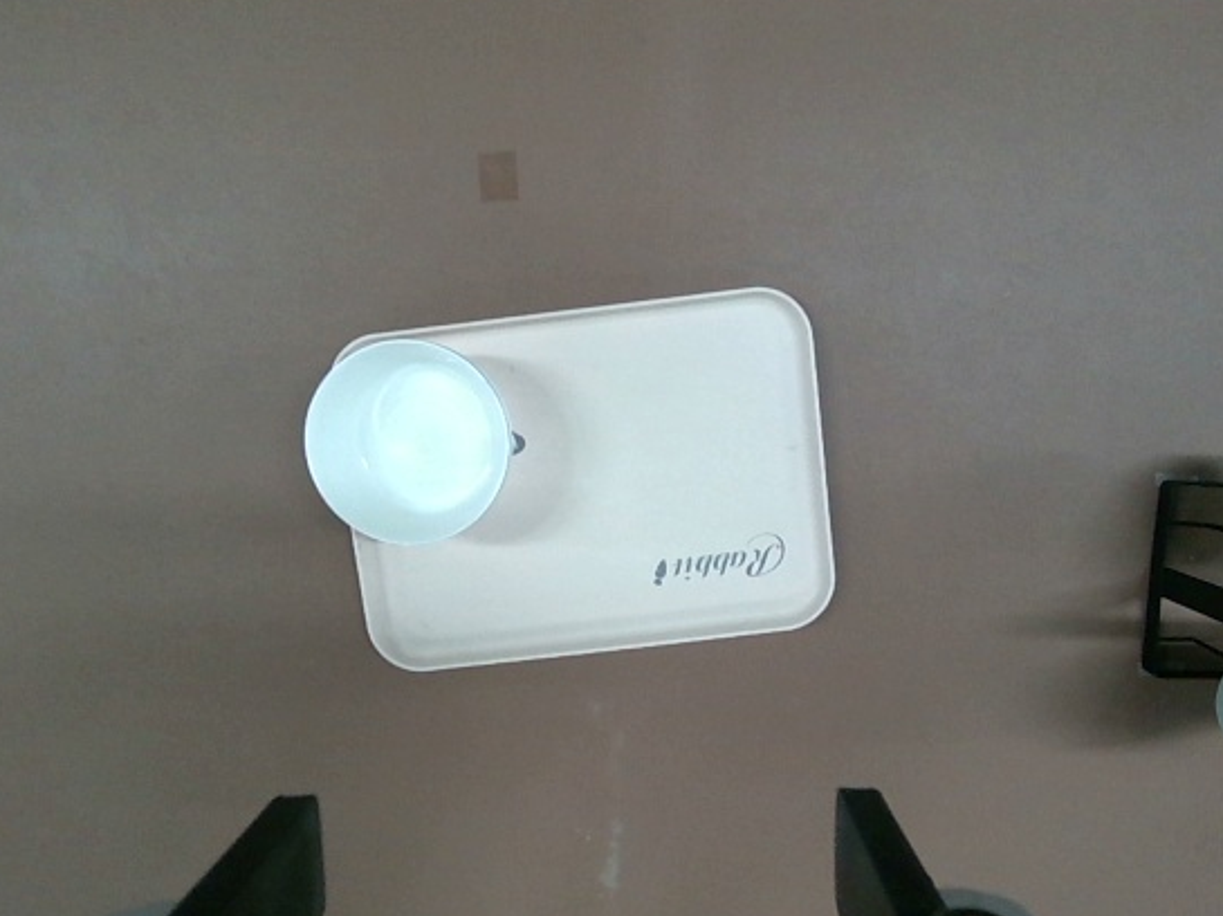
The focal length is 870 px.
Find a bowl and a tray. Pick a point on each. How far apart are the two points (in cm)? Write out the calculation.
Bowl: pixel (407, 438), depth ≈ 54.1 cm
Tray: pixel (678, 472), depth ≈ 56.0 cm
Offset in the image plane ≈ 17.1 cm
Depth offset = 56.0 - 54.1 = 1.9 cm
Distance = √(offset in the image plane² + depth offset²) = √(17.1² + 1.9²) = 17.2 cm
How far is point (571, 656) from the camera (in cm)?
57.7
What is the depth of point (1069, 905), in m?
0.59
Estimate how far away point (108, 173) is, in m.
0.54
